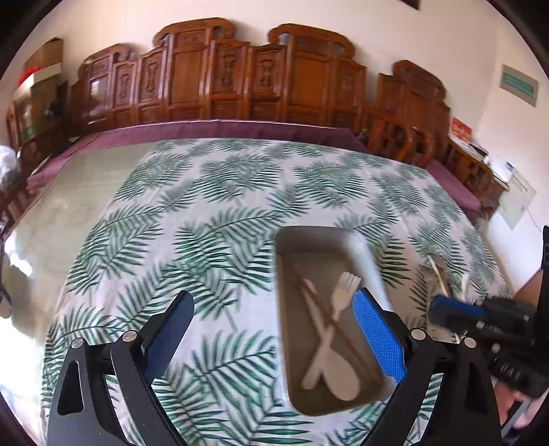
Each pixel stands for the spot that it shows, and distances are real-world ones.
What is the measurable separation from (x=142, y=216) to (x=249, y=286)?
225 mm

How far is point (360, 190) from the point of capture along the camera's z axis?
43.9 centimetres

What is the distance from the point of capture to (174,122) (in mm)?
972

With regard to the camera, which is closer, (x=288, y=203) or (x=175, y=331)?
(x=175, y=331)

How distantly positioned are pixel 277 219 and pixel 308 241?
87 millimetres

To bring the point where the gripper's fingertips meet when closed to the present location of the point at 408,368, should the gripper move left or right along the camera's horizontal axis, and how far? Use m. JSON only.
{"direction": "right", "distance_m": 0.047}

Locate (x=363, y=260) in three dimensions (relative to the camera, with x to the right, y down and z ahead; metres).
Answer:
(0.114, 0.034, 0.251)

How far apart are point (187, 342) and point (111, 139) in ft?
4.000

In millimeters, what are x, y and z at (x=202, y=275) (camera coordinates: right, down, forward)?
(-91, 53, 253)

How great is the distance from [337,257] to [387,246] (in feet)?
0.362

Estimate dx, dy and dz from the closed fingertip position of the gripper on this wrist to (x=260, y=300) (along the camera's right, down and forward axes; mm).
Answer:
(-16, 44, 110)

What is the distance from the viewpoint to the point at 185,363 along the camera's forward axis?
0.175 metres

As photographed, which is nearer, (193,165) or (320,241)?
(320,241)

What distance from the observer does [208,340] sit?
0.198m

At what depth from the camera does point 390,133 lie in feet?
2.524

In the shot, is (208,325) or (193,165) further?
(193,165)

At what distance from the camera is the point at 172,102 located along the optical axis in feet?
3.149

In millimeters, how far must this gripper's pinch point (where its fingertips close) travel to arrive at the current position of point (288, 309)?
116

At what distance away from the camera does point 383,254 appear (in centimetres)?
31.2

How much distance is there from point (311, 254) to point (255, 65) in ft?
3.763

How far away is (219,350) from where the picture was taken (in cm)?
19.2

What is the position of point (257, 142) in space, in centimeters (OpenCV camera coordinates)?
(-4.6, -25.5, 55.2)

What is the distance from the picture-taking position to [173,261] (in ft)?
0.855

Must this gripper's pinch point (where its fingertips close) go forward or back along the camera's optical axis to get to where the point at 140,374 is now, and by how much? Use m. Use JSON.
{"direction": "back", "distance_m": 0.082}

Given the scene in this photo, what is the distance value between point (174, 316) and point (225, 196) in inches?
11.93

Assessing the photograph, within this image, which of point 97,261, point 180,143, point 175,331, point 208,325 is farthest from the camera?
point 180,143

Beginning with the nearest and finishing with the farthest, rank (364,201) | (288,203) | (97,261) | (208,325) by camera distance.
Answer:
(208,325), (97,261), (288,203), (364,201)
